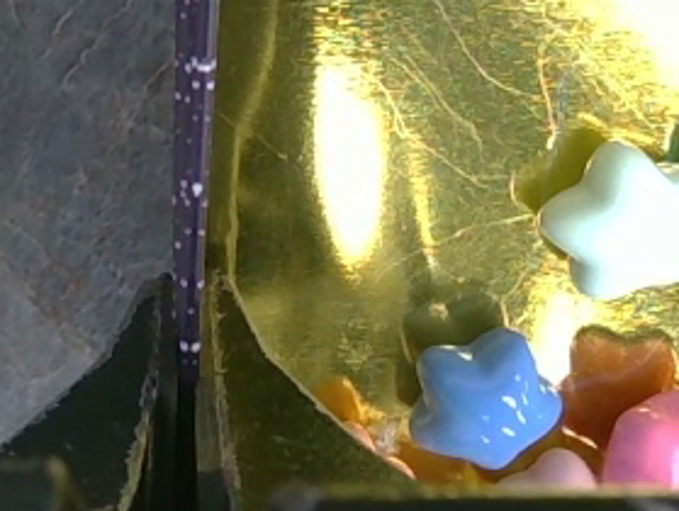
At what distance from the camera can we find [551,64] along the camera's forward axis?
0.152 meters

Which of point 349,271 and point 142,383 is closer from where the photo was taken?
point 142,383

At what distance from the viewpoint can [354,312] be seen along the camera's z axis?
163 mm

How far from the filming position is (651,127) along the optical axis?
6.22 inches

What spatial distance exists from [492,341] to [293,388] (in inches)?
2.64

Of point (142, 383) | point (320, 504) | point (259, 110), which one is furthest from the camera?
point (259, 110)

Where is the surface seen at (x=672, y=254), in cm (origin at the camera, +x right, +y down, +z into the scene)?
(4.9, -0.1, 15.1)

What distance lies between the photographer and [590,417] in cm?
17.6

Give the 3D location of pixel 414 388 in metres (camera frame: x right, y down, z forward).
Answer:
(0.012, 0.022, 0.169)

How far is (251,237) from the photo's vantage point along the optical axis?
0.157m

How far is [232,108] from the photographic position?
0.490 ft

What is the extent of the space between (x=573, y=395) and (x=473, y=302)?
0.084 feet

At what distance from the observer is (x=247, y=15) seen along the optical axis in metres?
0.144

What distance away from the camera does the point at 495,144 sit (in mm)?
156

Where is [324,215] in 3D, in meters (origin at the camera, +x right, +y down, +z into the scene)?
(-0.003, -0.007, 0.157)

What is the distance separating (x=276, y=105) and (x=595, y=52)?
0.164 ft

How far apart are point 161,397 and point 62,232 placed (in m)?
0.064

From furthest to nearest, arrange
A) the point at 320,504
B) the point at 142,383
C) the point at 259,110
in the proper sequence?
1. the point at 259,110
2. the point at 142,383
3. the point at 320,504

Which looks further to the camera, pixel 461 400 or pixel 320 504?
pixel 461 400

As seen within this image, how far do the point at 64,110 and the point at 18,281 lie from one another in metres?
0.031

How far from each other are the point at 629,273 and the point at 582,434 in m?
0.037

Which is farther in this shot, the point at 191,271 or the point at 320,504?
the point at 191,271

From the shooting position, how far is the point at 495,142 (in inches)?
6.13
